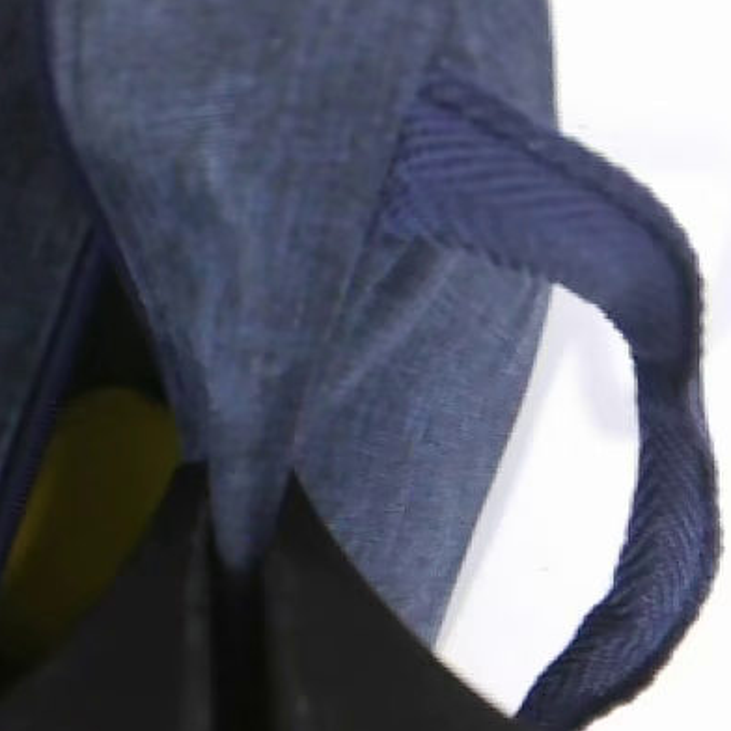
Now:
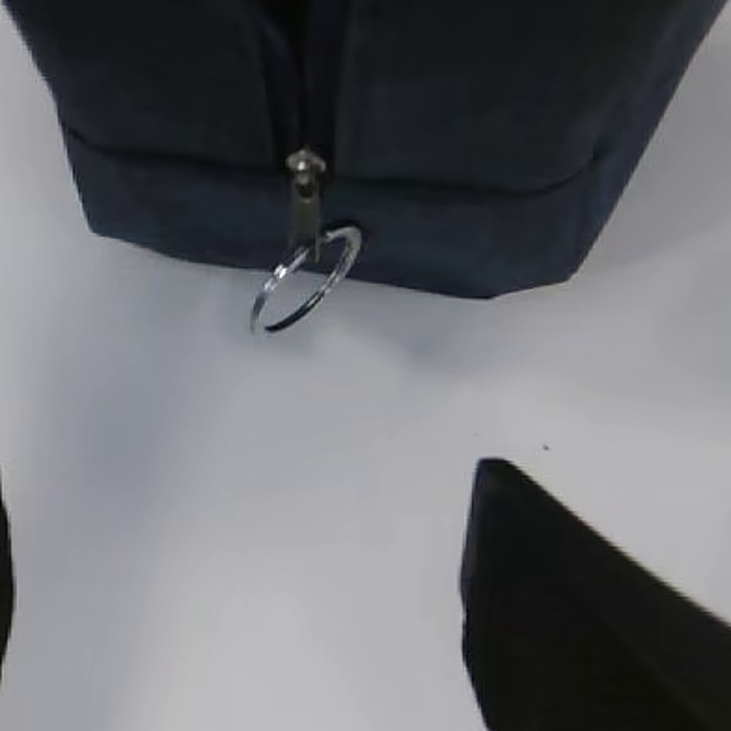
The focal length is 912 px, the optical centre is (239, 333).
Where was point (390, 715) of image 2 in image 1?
out of view
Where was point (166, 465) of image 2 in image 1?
out of view
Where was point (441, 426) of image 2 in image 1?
out of view
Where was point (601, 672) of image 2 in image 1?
on the gripper
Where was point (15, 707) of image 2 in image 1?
out of view
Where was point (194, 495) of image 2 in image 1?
out of view
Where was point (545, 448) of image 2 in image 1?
out of view
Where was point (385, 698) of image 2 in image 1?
out of view
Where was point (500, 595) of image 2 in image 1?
on the gripper
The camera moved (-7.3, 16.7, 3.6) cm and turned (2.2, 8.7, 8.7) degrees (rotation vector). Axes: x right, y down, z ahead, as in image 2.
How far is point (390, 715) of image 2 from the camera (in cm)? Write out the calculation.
Match in image 1: out of view, so can't triangulate
Estimated depth ≈ 22.8 cm
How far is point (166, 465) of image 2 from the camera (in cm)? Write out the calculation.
Match in image 1: out of view, so can't triangulate
Estimated depth ≈ 25.2 cm
